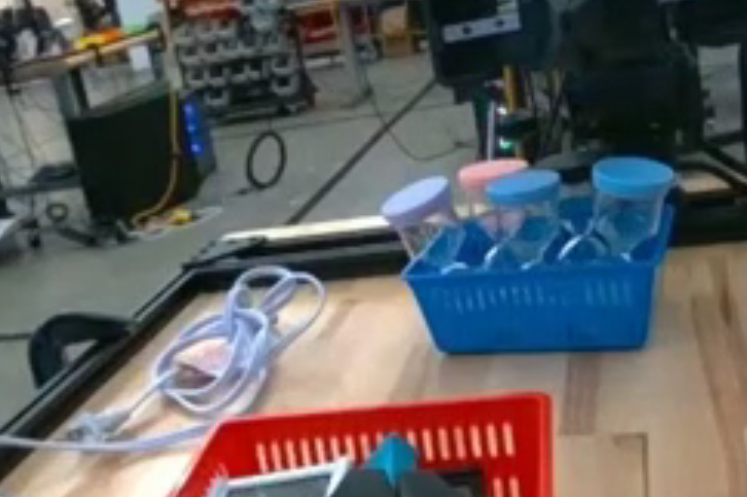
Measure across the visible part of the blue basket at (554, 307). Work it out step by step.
True size ≈ 13.6 cm
Edges: (429, 327), (655, 277)
Size in pixels = sqrt((655 - 429)^2 + (327 - 277)^2) = 231 px
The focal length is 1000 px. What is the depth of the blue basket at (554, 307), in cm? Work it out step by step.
Distance = focal length * true size / size in pixels = 1000 * 13.6 / 231 = 58.9 cm
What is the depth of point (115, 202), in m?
4.421
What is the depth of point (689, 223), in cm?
72.6
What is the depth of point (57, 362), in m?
0.737
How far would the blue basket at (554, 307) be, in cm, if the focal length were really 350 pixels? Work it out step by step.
Distance = focal length * true size / size in pixels = 350 * 13.6 / 231 = 20.6 cm
